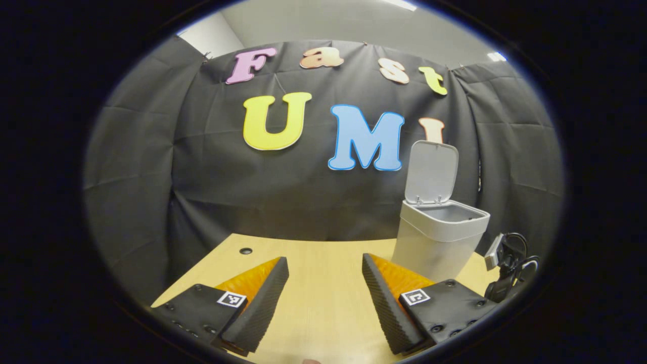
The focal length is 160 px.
Query: Looking at this photo, what's the depth of the spot at column 354, row 142 in millimeters? No need to be exact. Use a full sentence.
Result: Measured from the camera, the spot at column 354, row 142 is 560 millimeters away.
Query: Looking at this photo, what's the depth of the spot at column 194, row 115 in millimeters? No need to be exact. Use a full sentence.
Result: Measured from the camera, the spot at column 194, row 115 is 503 millimeters away.
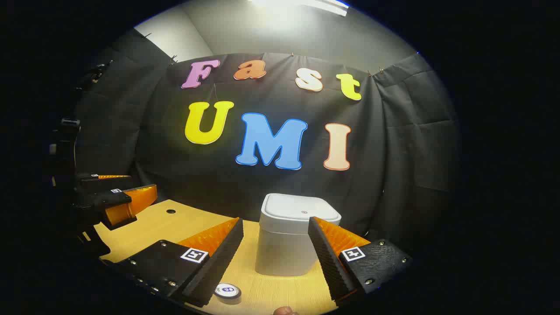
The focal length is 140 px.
Query: Looking at this photo, what's the depth of the spot at column 177, row 103 in millimeters? No need to be exact. Use a full sentence.
Result: Measured from the camera, the spot at column 177, row 103 is 640 millimeters away.
Query: Looking at this photo, what's the depth of the spot at column 220, row 178 in millimeters? No need to be exact. Use a full sentence.
Result: Measured from the camera, the spot at column 220, row 178 is 681 millimeters away.
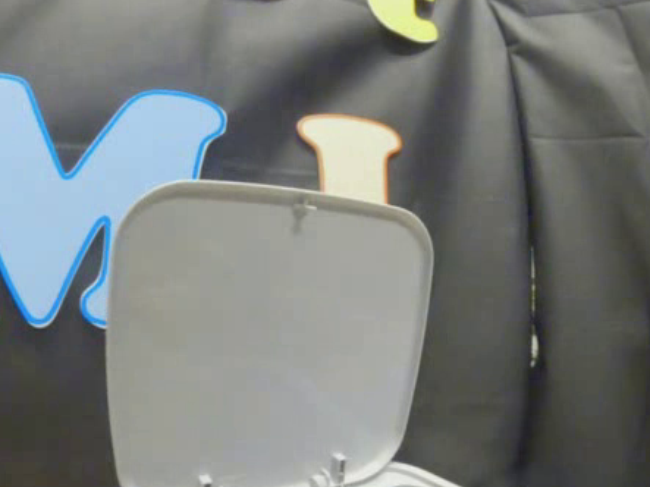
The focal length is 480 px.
Query: Looking at this photo, what's the depth of the spot at column 31, row 228 in millimeters? No need to be exact. Use a full sentence.
Result: Measured from the camera, the spot at column 31, row 228 is 415 millimeters away.
Query: Looking at this photo, what's the depth of the spot at column 621, row 313 in millimeters? No need to be exact. Use a full sentence.
Result: Measured from the camera, the spot at column 621, row 313 is 652 millimeters away.
